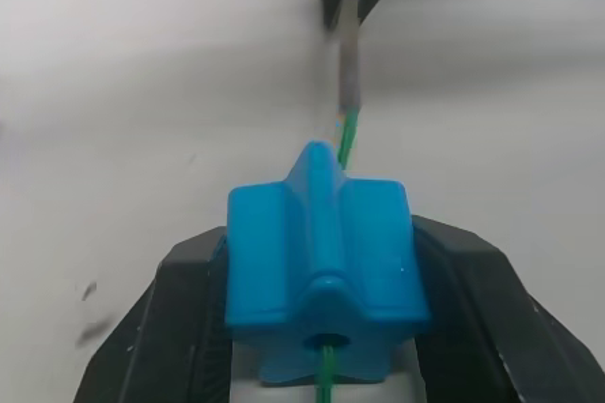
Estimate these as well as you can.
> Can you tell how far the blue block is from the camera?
From where the picture was taken, the blue block is about 7.3cm away.
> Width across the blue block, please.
For the blue block, the width is 2.9cm.
